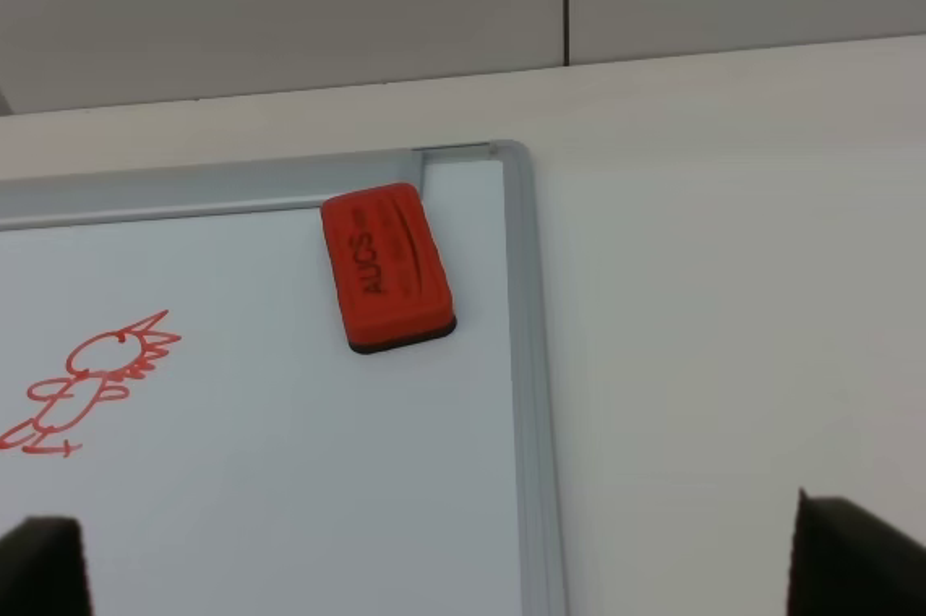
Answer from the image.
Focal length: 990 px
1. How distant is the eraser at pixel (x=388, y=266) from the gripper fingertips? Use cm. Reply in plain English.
approx 40.1 cm
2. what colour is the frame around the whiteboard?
The whiteboard's frame is grey.
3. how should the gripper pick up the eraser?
Close the jaws across its two long sides and lift it straight up off the board, since it may be magnetic.
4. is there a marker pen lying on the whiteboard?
No, there's no marker pen visible on the board.
